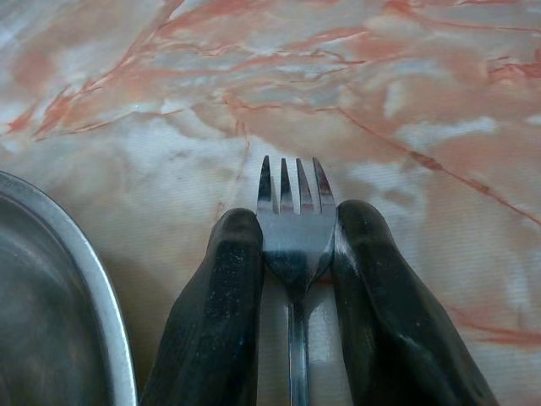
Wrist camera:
Of the point at (199,172) and the steel fork at (296,239), the shallower in depth is the steel fork at (296,239).
The estimated depth of the point at (299,131) from the camera is 14.8 centimeters.
Of the point at (170,339) and the point at (255,16), the lower depth value goes to the point at (170,339).
The camera is separated from the point at (374,96) by 15.4 centimeters.
The direct distance between the steel fork at (296,239) and the point at (299,131) works out to 6.7 centimeters.
From where the picture was taken, the point at (467,147) is about 13.2 centimeters away.
The camera is separated from the point at (101,236) by 13.2 centimeters.
The vector from the point at (255,16) to the point at (101,236) has a length of 15.5 centimeters.
